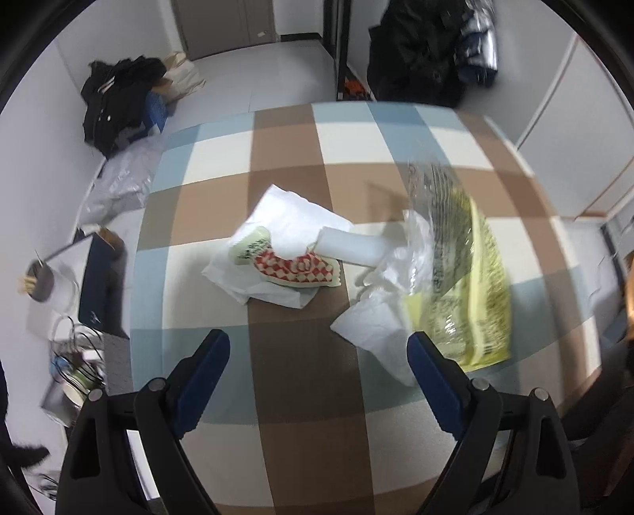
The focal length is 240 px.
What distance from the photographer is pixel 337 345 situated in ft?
0.453

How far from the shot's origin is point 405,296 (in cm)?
12.7

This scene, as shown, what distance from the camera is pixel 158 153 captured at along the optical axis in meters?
0.691

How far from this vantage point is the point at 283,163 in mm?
190

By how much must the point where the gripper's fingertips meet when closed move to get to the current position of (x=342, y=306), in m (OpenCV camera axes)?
(0.016, -0.013, 0.016)

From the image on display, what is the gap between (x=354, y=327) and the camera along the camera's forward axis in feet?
0.433

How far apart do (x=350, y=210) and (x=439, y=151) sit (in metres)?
0.127

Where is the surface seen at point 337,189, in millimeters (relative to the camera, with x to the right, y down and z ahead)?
(16, -62, 179)

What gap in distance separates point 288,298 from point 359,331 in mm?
44

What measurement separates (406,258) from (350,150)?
12.1 cm

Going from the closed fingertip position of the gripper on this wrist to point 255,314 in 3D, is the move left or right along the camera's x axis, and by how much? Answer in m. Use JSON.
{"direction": "left", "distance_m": 0.036}

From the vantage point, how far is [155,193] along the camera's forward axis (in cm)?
18.1

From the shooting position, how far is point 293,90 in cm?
96.7

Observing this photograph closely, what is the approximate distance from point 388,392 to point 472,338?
59 millimetres

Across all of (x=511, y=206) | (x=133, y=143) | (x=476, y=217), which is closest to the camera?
(x=476, y=217)

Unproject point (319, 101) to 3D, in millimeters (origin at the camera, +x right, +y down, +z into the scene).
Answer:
(14, -768, 919)

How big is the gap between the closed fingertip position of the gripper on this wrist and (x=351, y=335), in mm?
20

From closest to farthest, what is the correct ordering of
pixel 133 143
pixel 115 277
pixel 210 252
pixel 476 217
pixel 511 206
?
pixel 476 217
pixel 210 252
pixel 511 206
pixel 115 277
pixel 133 143

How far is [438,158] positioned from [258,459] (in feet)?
0.925

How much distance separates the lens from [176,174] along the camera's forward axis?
0.189 meters

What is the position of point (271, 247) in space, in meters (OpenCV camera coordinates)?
(-0.027, -0.014, 0.145)

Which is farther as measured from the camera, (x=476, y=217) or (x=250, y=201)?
(x=250, y=201)

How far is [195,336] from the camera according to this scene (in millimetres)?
137

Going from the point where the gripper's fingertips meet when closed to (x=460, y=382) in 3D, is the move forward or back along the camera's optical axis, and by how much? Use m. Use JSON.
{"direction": "back", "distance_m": 0.062}

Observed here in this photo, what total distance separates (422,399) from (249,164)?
0.720 ft

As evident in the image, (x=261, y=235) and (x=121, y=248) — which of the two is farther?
(x=121, y=248)

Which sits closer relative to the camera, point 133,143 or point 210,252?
point 210,252
